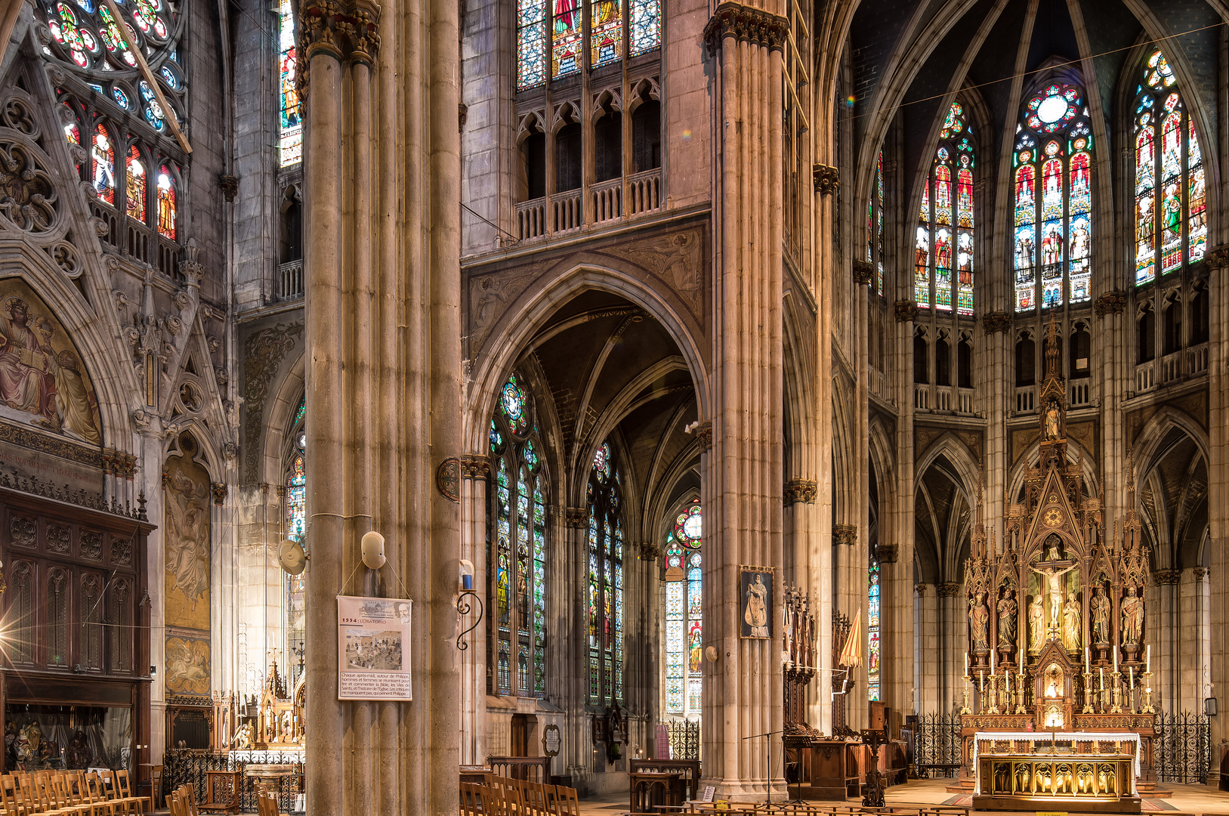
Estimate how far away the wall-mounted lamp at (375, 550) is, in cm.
1027.3
